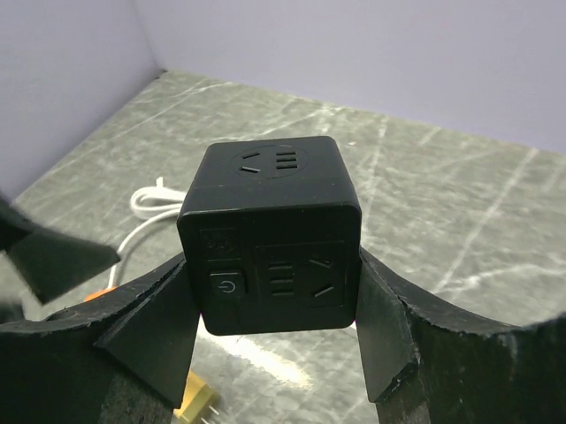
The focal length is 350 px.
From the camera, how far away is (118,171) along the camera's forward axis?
2.077 ft

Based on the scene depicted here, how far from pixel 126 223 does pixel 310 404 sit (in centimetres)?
38.7

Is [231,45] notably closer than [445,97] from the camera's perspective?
No

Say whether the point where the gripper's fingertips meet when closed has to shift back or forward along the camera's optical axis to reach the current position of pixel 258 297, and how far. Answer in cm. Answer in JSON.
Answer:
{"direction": "back", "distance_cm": 2.4}

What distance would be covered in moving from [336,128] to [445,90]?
0.614 feet

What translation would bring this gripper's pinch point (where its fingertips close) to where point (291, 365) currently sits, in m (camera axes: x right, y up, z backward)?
(0.007, -0.160, -0.248)

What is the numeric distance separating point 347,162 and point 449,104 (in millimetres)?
194

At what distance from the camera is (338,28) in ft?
1.86

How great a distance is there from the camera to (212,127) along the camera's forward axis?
2.221 ft

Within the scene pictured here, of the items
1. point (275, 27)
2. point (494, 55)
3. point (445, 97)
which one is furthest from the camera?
point (275, 27)

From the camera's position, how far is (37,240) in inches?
9.94

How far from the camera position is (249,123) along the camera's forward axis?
671mm

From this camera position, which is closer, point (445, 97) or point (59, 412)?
point (59, 412)

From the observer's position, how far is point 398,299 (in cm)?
8.7

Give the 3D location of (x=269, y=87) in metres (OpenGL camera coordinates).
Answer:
(-0.043, 0.261, -0.735)

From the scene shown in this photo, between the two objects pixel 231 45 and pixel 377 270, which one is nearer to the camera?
pixel 377 270

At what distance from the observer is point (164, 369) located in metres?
0.10

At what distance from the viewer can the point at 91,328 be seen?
0.216 feet

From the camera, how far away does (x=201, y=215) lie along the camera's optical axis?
0.11 m

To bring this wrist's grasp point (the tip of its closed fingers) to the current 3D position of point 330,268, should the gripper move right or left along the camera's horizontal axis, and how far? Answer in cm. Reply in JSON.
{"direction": "right", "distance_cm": 1.9}

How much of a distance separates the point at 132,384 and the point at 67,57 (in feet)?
2.60

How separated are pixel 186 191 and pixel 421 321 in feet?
1.82

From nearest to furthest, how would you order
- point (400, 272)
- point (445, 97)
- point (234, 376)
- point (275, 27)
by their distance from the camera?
point (234, 376) < point (400, 272) < point (445, 97) < point (275, 27)

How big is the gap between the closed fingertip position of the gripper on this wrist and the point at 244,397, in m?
0.30

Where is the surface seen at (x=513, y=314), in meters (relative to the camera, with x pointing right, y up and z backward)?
(0.260, -0.122, -0.401)

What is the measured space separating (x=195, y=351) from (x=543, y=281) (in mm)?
432

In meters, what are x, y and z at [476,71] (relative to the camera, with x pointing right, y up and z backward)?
(0.276, 0.206, -0.511)
